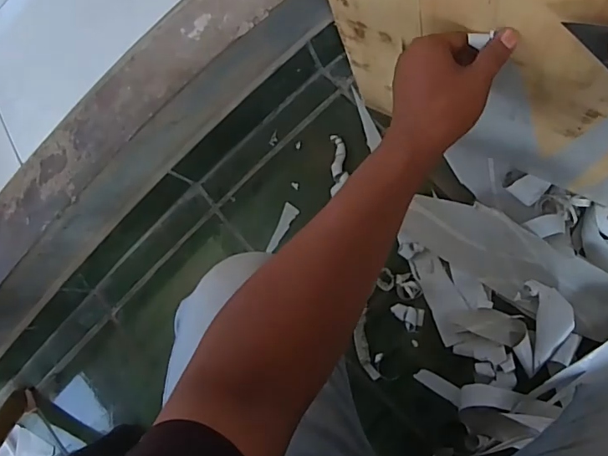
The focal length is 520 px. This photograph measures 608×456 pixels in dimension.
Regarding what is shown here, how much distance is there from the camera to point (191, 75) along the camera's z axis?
70.1 centimetres

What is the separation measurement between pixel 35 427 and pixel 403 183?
996 millimetres

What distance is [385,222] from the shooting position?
0.402 metres

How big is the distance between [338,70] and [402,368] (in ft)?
1.745

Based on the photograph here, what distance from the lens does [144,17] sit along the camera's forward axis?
2.388 feet

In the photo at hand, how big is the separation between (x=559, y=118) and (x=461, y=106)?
205 mm

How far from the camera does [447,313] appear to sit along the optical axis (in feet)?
2.608

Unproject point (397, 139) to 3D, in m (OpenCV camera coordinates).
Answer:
(0.072, -0.069, 0.393)

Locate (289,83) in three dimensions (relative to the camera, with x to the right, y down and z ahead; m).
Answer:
(-0.027, -0.248, 0.867)

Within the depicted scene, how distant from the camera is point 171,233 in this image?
942 millimetres

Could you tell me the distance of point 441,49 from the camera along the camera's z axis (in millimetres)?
399

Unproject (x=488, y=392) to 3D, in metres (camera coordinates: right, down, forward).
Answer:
(0.278, 0.264, 0.742)

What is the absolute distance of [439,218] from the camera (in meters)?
0.806

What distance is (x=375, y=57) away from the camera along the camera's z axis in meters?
0.610

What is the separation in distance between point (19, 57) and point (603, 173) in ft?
3.137

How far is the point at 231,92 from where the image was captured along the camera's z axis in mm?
776
